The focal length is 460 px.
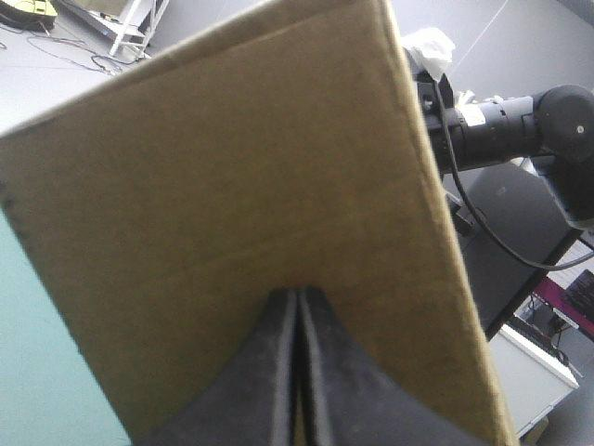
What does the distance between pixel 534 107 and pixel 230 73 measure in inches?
18.02

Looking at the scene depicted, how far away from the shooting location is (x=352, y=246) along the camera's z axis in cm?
11.1

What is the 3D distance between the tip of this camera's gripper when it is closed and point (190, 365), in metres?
0.033

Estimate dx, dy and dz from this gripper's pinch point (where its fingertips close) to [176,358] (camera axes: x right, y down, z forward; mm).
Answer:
(-33, 11, 5)

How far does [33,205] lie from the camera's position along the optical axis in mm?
116

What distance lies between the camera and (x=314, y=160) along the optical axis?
0.105 meters

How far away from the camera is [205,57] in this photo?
101 millimetres

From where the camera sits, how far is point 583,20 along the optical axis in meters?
3.424

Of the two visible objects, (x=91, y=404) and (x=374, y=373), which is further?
(x=91, y=404)

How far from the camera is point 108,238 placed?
0.382ft

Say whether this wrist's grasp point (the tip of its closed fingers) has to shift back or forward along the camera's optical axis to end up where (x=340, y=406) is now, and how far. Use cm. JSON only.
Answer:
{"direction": "back", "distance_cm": 5.2}

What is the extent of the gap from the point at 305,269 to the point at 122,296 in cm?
4.9

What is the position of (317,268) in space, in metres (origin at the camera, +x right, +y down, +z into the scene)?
(0.006, 0.017, 0.113)

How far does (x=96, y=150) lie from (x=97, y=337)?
0.173 feet

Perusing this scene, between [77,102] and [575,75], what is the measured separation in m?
4.144

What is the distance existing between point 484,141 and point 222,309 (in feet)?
1.361

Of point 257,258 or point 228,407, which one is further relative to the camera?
point 257,258

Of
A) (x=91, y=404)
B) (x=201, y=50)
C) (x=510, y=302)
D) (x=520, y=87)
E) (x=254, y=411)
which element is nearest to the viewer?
(x=254, y=411)

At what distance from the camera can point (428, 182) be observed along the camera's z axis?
10.5cm

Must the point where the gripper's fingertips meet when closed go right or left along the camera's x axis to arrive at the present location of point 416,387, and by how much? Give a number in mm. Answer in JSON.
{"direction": "right", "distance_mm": 30}

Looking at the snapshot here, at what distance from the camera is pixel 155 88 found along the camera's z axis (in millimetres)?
104

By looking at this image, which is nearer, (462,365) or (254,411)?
(254,411)

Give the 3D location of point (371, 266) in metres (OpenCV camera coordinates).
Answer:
(0.019, 0.016, 0.112)

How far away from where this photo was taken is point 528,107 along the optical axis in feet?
1.552

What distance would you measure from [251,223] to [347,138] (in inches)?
1.21

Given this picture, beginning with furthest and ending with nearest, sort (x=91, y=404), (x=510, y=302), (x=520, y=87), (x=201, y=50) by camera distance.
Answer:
(x=520, y=87) → (x=510, y=302) → (x=91, y=404) → (x=201, y=50)

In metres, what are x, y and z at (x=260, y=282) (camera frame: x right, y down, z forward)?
(-0.008, 0.021, 0.115)
